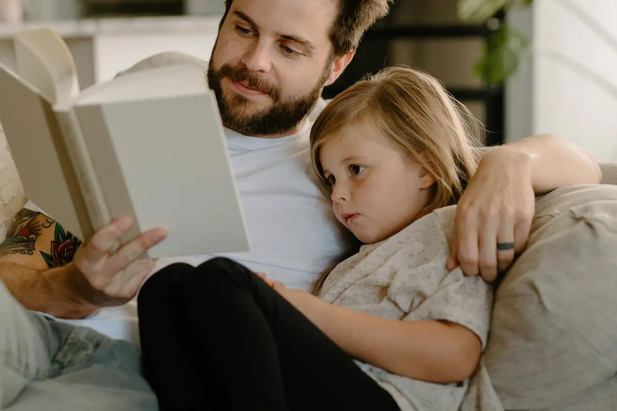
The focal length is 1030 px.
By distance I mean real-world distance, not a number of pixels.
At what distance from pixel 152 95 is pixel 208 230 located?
191 millimetres

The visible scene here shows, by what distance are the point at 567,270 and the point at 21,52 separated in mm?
718

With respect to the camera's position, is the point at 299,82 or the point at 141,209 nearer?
the point at 141,209

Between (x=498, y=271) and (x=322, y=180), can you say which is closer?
(x=498, y=271)

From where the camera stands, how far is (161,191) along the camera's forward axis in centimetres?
115

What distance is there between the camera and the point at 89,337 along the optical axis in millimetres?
1362

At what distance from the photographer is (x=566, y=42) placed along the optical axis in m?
4.31

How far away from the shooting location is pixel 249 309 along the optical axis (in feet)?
3.96

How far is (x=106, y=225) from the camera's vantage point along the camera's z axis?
1205mm

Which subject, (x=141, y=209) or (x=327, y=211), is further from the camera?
(x=327, y=211)

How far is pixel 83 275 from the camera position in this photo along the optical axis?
1.31m

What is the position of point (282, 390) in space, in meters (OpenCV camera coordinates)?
(-0.03, 0.21, 1.19)

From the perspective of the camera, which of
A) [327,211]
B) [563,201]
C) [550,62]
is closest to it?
[563,201]

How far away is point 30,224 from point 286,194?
0.42 m

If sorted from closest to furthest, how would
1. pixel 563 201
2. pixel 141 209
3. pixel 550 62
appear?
1. pixel 141 209
2. pixel 563 201
3. pixel 550 62

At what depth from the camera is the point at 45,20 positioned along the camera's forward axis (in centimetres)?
469

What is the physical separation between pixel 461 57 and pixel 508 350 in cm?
320

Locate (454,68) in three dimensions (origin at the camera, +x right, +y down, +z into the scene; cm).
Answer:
(60, -57, 437)

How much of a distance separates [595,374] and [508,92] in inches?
122

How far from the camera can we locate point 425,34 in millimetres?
4415

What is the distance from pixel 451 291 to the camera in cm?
131

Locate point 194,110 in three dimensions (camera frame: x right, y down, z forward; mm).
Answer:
(-118, -98, 1070)

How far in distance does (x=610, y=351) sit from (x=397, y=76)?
0.55 meters
